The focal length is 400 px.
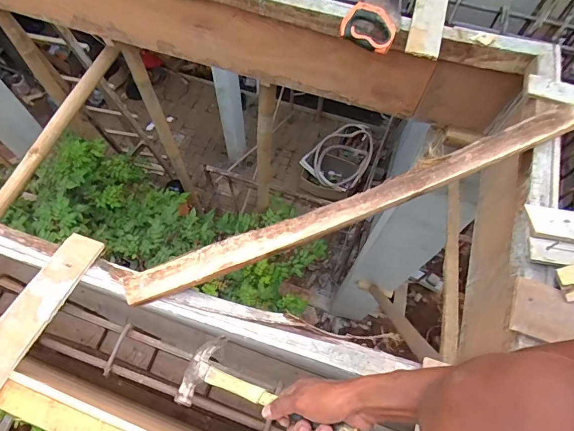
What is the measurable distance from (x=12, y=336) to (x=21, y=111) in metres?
2.214

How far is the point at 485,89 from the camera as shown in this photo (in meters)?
1.129

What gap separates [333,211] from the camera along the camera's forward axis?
73.2 cm

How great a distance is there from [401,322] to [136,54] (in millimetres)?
1604

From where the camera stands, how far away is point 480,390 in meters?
0.255

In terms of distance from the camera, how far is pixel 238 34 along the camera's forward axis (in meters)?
1.162

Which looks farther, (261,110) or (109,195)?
(109,195)

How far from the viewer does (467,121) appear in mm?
1288

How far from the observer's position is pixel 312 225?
726 millimetres

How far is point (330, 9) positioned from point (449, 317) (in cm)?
90.4

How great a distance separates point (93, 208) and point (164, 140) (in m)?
0.510

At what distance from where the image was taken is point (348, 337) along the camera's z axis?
0.702 m

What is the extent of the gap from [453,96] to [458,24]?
0.699ft

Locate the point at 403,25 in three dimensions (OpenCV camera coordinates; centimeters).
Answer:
(28.0, -46.0, 98.1)

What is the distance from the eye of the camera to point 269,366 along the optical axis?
916 mm

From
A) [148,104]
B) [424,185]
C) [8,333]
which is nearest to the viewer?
[8,333]

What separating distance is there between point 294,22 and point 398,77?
1.098ft

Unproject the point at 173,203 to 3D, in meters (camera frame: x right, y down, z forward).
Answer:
(-0.636, -0.066, 2.201)

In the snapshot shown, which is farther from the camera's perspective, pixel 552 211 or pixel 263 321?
pixel 552 211

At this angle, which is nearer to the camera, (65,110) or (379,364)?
(379,364)

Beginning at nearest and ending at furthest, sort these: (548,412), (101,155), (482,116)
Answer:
(548,412), (482,116), (101,155)

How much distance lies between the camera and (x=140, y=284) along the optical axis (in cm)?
67.0

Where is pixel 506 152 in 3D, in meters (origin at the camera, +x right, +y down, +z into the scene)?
(0.427, -0.122, 0.802)
